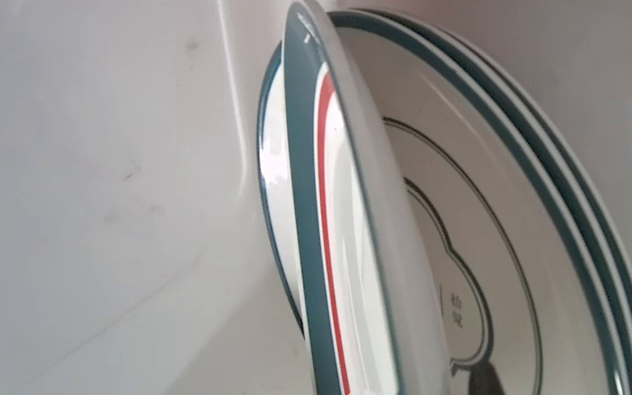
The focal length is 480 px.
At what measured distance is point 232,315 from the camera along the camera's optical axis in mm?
290

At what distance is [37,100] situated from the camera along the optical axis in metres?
0.205

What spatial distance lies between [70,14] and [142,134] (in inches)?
1.99

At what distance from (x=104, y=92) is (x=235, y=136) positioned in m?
0.056

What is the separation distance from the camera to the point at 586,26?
3.97 inches

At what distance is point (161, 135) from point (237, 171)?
0.039 m

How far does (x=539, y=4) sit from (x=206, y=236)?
0.194m

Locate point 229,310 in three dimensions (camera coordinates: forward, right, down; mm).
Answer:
(287, -40, 53)

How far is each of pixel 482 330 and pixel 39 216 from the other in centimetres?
17.2

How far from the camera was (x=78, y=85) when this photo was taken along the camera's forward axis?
209mm

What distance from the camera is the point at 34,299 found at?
0.777ft

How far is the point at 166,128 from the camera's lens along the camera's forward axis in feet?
0.757

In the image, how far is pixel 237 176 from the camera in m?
0.256

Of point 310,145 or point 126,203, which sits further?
point 126,203

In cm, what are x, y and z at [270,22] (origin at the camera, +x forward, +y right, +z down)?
(22.3, -2.0, -7.5)

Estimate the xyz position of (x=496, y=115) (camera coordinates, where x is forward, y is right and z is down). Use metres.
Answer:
(0.113, 0.044, -0.019)

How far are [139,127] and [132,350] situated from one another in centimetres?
10.2

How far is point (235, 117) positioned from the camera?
0.243m

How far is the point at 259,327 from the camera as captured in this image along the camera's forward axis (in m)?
0.299
